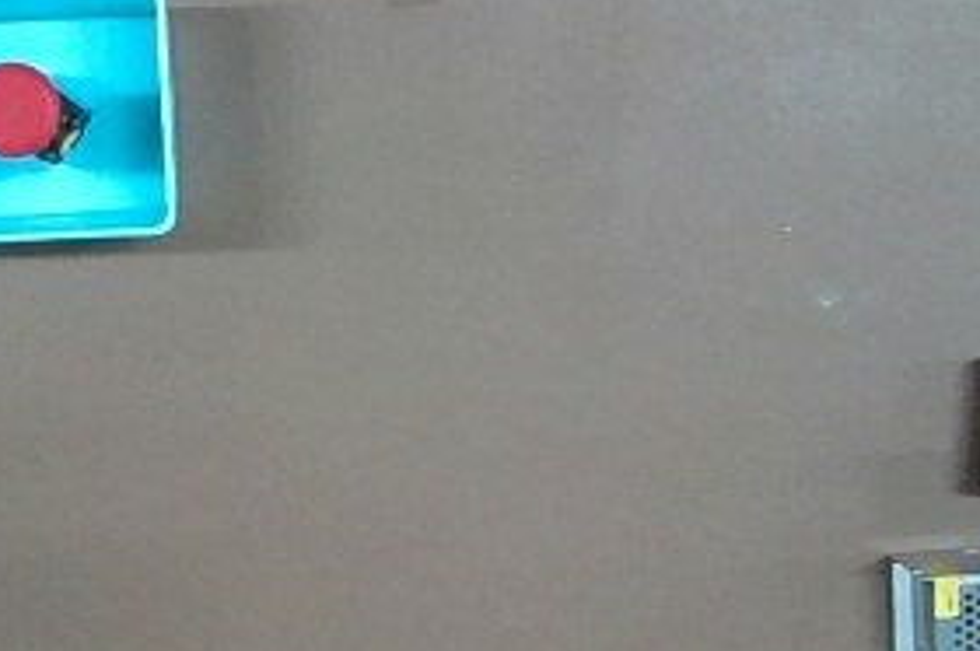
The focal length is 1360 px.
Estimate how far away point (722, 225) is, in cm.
62.9
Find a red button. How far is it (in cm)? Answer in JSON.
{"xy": [15, 106], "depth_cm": 54.7}
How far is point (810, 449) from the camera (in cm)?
63.6
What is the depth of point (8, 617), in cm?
64.2
